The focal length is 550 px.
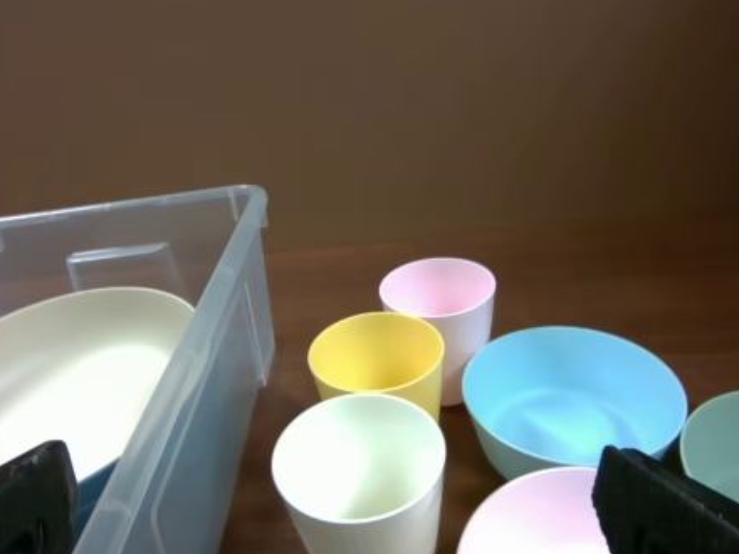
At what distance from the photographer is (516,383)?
36.8 centimetres

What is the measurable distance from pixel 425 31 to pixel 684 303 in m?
0.336

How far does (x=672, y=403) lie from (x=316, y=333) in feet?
0.912

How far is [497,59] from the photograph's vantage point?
53.4 cm

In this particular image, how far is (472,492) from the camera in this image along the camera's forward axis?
0.316 m

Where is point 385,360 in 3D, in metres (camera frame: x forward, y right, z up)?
(0.341, 0.010, -0.052)

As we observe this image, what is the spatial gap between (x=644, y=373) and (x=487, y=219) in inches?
12.34

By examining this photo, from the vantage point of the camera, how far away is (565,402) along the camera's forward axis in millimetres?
365

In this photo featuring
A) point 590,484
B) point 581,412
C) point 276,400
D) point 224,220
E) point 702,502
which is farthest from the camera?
point 224,220

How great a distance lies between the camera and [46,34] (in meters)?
0.524

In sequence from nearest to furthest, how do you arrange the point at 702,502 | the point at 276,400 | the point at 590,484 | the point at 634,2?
the point at 702,502 → the point at 590,484 → the point at 276,400 → the point at 634,2

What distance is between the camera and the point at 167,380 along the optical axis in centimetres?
22.6

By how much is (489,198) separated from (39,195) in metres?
0.512

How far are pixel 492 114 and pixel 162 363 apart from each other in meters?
0.397

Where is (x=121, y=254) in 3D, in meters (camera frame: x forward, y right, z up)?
(0.459, -0.213, 0.019)

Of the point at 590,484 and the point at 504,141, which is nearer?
the point at 590,484

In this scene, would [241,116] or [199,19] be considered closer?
[199,19]

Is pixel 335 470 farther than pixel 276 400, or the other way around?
pixel 276 400

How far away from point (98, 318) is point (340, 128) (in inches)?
11.80

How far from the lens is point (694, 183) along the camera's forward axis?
1.946 ft

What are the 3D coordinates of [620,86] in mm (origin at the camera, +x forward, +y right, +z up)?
(545, 249, 190)

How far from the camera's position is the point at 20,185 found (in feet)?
1.979

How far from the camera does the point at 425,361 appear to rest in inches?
12.64
